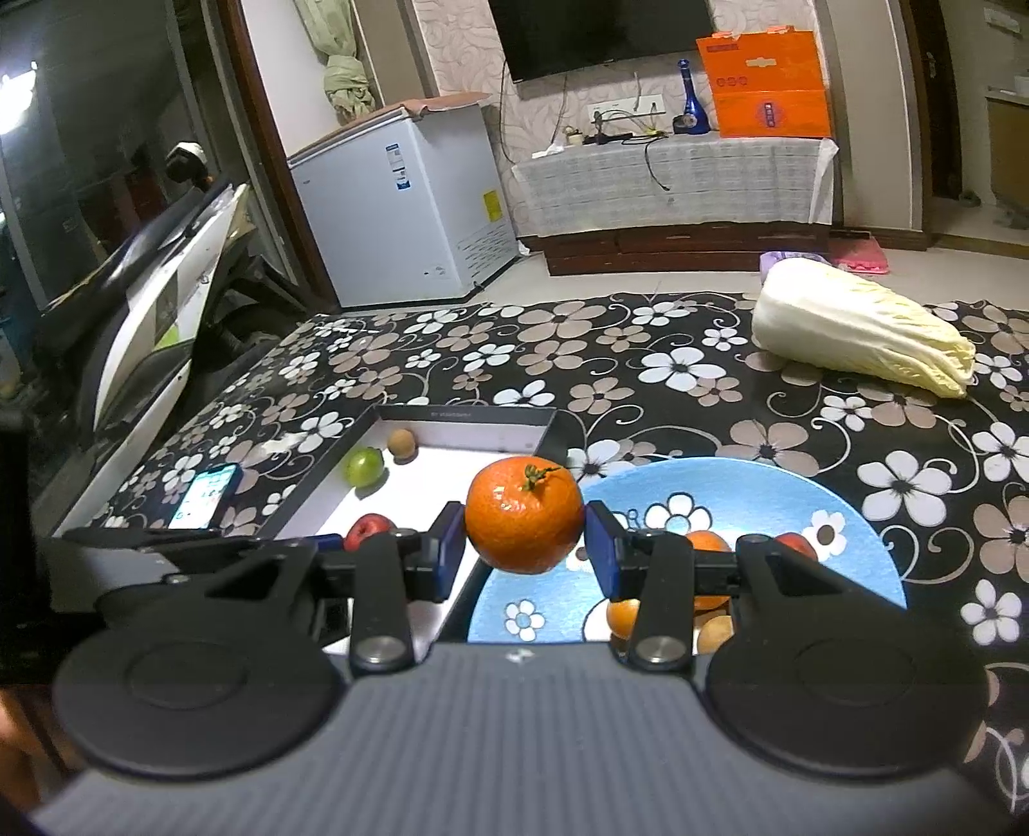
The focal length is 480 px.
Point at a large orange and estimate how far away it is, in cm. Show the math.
Position in the image: (523, 523)
Opposite edges: (464, 515), (583, 515)
Apparent size = 583 - 464 = 119 px
Actual size ~ 3.4 cm
Depth = focal length * actual size / apparent size = 480 * 3.4 / 119 = 13.7 cm
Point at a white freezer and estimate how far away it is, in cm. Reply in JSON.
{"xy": [411, 206], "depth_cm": 181.6}
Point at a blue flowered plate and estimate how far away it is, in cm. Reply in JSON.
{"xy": [739, 495], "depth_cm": 24.8}
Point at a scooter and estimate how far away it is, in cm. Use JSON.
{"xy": [154, 301], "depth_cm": 89.2}
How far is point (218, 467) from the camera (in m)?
0.444
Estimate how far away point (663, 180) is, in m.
1.545
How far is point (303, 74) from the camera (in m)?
1.905
